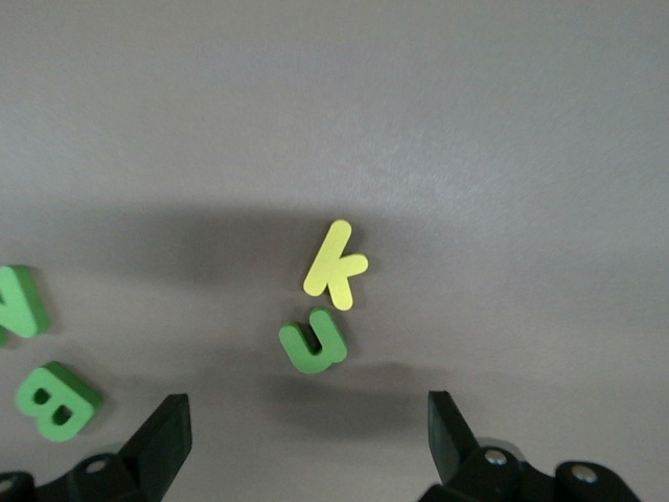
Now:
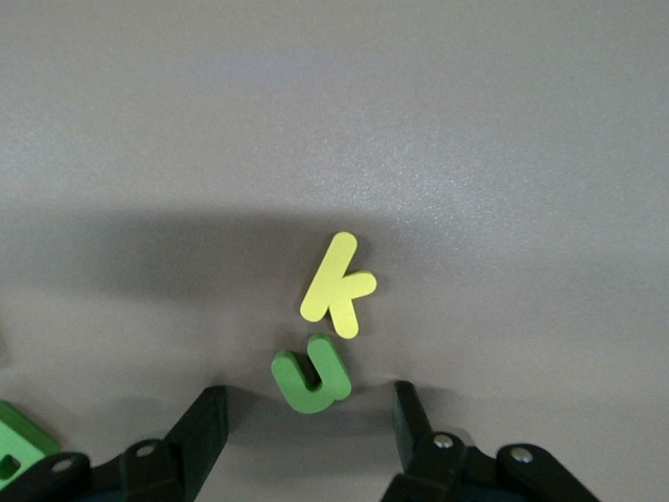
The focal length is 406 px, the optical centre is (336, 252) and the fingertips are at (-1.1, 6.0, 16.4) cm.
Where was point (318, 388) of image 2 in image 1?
[318, 353]
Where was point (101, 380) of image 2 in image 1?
[136, 345]
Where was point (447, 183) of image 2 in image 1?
[430, 178]
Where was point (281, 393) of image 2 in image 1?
[288, 357]
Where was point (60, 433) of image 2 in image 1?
[102, 389]
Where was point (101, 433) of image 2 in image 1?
[136, 390]
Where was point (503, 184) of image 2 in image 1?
[478, 178]
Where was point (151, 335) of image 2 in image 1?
[176, 307]
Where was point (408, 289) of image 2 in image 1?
[396, 269]
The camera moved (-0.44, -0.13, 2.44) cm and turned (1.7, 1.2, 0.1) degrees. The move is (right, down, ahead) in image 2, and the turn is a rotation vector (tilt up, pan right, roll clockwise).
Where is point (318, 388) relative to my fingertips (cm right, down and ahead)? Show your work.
Same point in image 1: (318, 353)
Lens distortion: small
Without the rotation = (318, 353) rotated by (-1.7, -1.2, -0.1) degrees = (309, 366)
Disparity in y = 366 - 388 = -22 px
Pixels from centre = 366 - 252 = 114 px
Depth = (focal length × move down - pixels from centre × move ahead) / disparity = (406 × (-0.13) - 114 × 2.44) / (-22) = (-52.78 - 278.16) / (-22) = -330.94 / (-22) = 15.0 cm
Right of the camera = (x - centre x) × depth / focal length = (318 - 336) × 15.0 / 406 = -0.7 cm
Down from the camera = (y - centre y) × depth / focal length = (388 - 252) × 15.0 / 406 = 5.0 cm
Offset = (right, down, depth) - fingertips = (-0.7, 5.0, 15.0) - (-1.1, 6.0, 16.4) = (0.4, -1.0, -1.4) cm
Between the fingers? maybe
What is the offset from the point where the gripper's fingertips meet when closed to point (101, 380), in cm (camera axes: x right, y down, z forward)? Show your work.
Same point in image 1: (136, 345)
Lens distortion: small
Without the rotation = (136, 345) rotated by (-1.7, -1.2, -0.1) degrees = (124, 359)
Disparity in x = 124 - 101 = 23 px
Pixels from centre = 124 - 336 = -212 px
Depth = (focal length × move right - pixels from centre × move ahead) / disparity = (406 × (-0.44) - (-212) × 2.44) / 23 = (-178.64 - (-517.28)) / 23 = 338.64 / 23 = 14.7 cm
Right of the camera = (x - centre x) × depth / focal length = (101 - 336) × 14.7 / 406 = -8.5 cm
Down from the camera = (y - centre y) × depth / focal length = (380 - 252) × 14.7 / 406 = 4.6 cm
Offset = (right, down, depth) - fingertips = (-8.5, 4.6, 14.7) - (-1.1, 6.0, 16.4) = (-7.4, -1.4, -1.7) cm
Between the fingers? no
